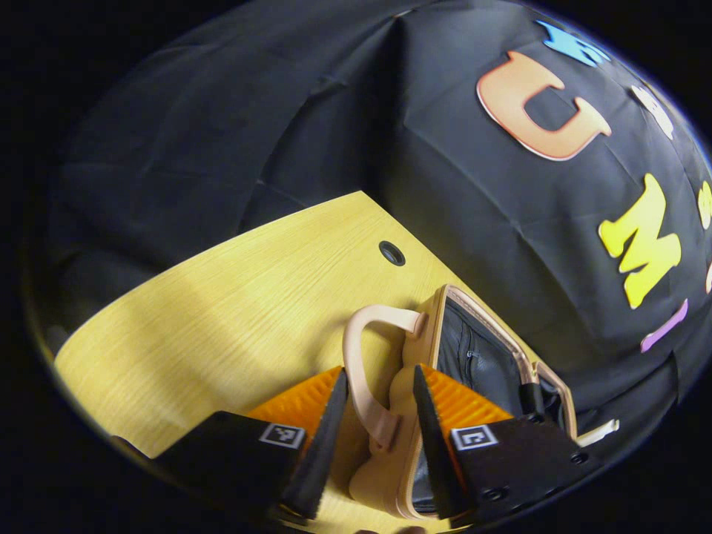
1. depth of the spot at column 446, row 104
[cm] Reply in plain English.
Estimated at 30.1 cm.
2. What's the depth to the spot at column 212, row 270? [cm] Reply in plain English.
Somewhere near 14.2 cm.
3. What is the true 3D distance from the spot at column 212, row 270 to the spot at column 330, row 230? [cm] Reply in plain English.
Looks like 15.6 cm.
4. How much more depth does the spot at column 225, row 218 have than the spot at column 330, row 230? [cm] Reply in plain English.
Estimated 16.6 cm.
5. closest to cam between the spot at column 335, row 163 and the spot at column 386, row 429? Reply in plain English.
The spot at column 386, row 429 sits closer.
